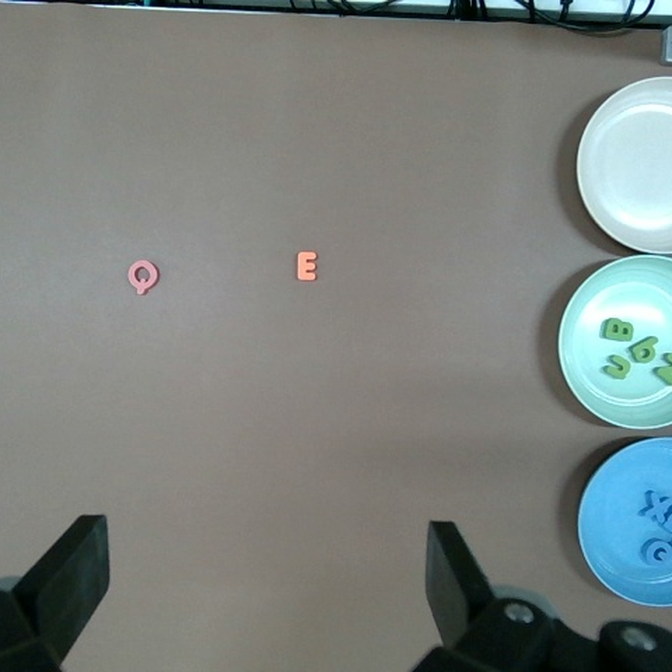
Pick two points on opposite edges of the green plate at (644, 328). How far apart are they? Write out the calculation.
Actual size ≈ 19.8 cm
Opposite edges: (644, 255), (644, 427)
Apparent size = 427 − 255 = 172 px
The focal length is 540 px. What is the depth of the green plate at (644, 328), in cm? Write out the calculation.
Distance from the camera = focal length × actual size ÷ apparent size = 540 × 19.8 ÷ 172 = 62.2 cm
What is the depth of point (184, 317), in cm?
62.9
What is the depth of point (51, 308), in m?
0.627
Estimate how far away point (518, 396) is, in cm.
63.8
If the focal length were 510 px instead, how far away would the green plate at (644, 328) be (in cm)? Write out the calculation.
Distance from the camera = focal length × actual size ÷ apparent size = 510 × 19.8 ÷ 172 = 58.7 cm
